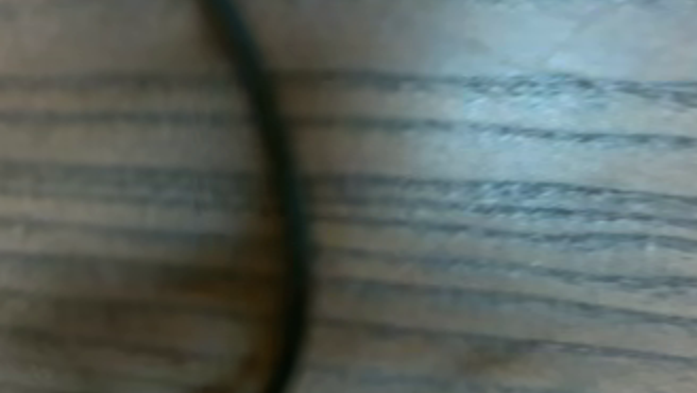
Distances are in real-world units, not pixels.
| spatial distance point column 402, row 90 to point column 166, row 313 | 2.1 inches. |
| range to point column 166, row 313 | 4.6 inches. |
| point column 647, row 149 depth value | 4.5 inches. |
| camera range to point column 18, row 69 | 4.5 inches. |
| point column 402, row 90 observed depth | 4.5 inches. |
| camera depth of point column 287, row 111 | 4.5 inches. |
